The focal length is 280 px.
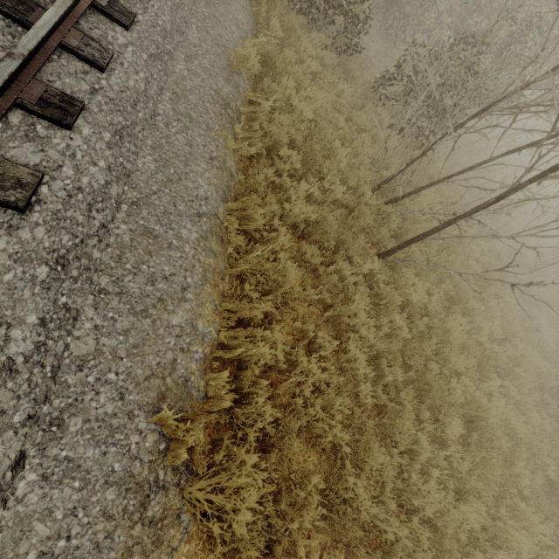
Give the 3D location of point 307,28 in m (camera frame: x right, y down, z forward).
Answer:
(0.83, -7.59, 8.45)

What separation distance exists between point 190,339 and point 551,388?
11.0 metres

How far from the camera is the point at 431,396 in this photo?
4.77m

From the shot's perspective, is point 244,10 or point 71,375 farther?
point 244,10

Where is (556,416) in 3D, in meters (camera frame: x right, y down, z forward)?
(8.23, 4.06, 8.30)

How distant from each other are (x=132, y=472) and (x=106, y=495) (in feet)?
0.61

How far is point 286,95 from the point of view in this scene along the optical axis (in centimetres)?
601

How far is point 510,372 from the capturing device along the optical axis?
735 cm

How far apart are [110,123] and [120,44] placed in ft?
4.33

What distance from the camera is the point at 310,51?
8.07m

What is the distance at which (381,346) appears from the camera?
15.0 feet

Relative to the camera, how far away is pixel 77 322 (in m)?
2.21

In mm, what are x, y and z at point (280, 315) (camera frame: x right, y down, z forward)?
(19, 534, 4117)

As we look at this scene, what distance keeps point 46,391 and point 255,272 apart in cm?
244

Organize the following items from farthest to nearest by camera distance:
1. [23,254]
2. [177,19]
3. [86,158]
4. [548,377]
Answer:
[548,377] → [177,19] → [86,158] → [23,254]

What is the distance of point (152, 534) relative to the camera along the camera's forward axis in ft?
6.66

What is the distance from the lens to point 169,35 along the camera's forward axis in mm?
4113

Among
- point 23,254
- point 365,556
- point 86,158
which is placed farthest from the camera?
point 365,556

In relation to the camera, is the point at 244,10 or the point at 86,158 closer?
the point at 86,158

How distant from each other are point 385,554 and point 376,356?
252cm

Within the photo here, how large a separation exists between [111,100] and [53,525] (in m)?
3.71

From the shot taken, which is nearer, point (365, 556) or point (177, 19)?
point (365, 556)

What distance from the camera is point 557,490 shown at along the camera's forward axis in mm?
6242
